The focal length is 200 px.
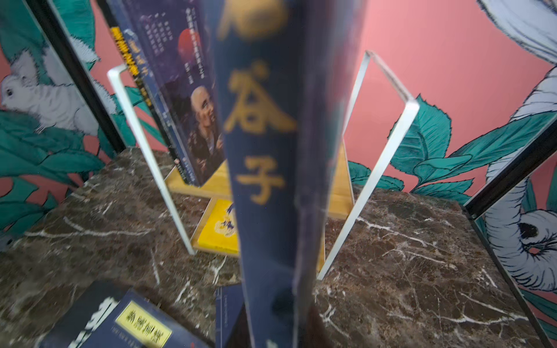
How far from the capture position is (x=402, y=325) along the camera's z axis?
36.8cm

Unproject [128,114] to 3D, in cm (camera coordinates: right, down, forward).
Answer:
(-16.3, -6.8, 21.6)

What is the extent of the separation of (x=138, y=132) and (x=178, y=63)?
89 mm

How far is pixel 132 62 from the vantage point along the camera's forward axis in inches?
7.52

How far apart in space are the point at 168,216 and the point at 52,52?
503mm

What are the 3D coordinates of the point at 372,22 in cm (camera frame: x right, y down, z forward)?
(19.7, -30.2, 39.9)

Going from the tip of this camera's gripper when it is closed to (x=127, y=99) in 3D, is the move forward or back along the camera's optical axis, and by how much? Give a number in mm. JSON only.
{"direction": "forward", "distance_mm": 112}

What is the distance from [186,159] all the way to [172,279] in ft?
0.916

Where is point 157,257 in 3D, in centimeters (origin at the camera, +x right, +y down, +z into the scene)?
(-26.3, 16.1, 43.4)

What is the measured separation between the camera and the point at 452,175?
22.20 inches

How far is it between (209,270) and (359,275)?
12.84 inches

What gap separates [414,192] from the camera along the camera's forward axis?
2.034 feet

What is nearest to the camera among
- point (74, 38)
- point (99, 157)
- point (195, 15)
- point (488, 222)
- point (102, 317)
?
point (195, 15)

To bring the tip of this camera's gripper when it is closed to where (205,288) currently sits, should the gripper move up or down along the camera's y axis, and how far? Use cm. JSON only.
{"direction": "down", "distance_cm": 15.4}

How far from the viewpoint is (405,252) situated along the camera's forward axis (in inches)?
18.54

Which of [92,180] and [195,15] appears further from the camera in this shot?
[92,180]

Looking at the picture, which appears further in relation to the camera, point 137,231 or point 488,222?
point 488,222

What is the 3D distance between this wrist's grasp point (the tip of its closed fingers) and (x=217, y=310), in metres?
0.335

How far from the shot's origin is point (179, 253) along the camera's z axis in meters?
0.443

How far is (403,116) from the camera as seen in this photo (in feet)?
0.582

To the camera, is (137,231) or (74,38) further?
(74,38)

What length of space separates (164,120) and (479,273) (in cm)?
68.4

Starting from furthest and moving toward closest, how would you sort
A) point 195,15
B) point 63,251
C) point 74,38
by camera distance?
point 74,38, point 63,251, point 195,15

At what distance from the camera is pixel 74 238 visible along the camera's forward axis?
45.5 centimetres

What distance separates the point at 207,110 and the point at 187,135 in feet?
0.159

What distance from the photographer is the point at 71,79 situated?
0.556 meters

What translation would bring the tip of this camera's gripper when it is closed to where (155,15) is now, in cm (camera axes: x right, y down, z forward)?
(-11.1, -19.4, 8.7)
